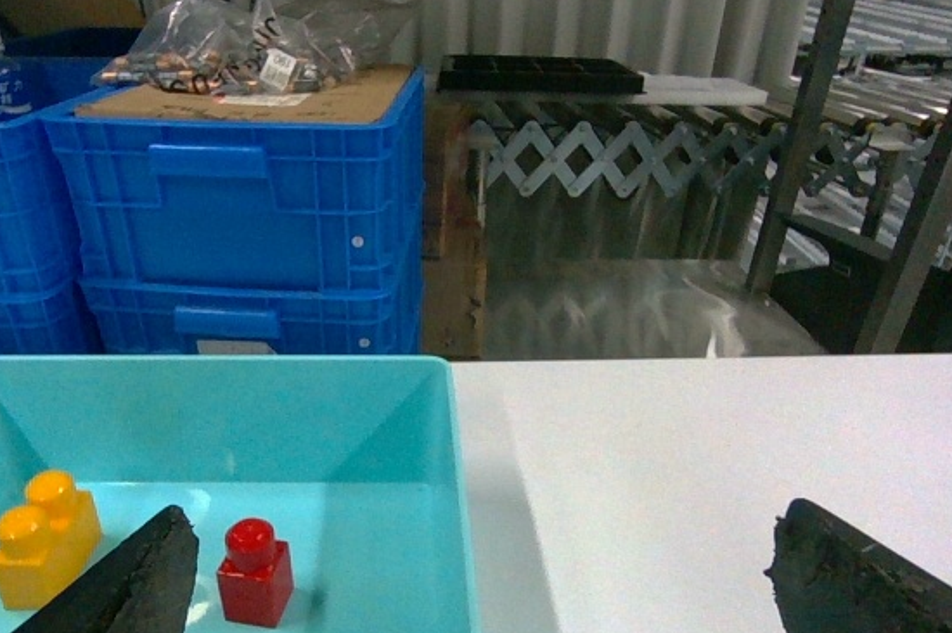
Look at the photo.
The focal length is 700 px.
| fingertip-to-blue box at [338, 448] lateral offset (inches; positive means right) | -2.6 |
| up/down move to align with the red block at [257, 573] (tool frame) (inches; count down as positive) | +8.3 |
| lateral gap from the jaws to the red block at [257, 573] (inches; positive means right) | -3.7 |
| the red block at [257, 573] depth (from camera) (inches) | 14.4 |
